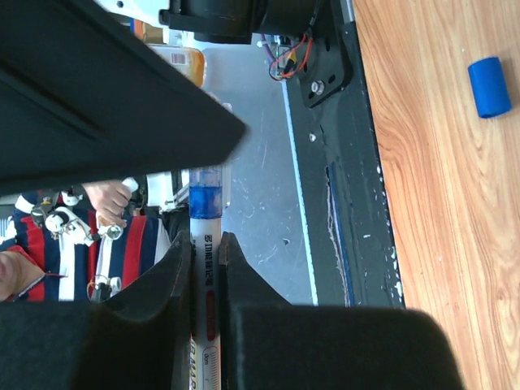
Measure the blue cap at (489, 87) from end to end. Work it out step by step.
Real size: about 3.2 cm
Endpoints: (482, 59), (496, 115)
Size in the image = sqrt((496 - 482)^2 + (115 - 59)^2) = 58 px
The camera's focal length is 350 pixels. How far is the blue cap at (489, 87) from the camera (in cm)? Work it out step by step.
Distance from the camera = focal length * real size / size in the image = 350 * 3.2 / 58 = 19.3 cm
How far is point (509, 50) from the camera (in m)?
0.193
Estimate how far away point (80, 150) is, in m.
0.080
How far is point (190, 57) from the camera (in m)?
0.694
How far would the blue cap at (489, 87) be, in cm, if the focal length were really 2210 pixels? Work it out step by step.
Distance from the camera = focal length * real size / size in the image = 2210 * 3.2 / 58 = 121.9 cm
